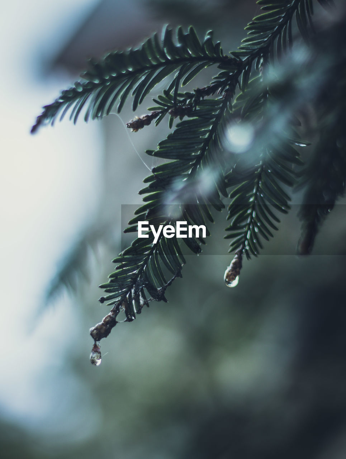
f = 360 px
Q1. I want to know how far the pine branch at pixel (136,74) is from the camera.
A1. The pine branch at pixel (136,74) lies at roughly 5.2 inches from the camera.

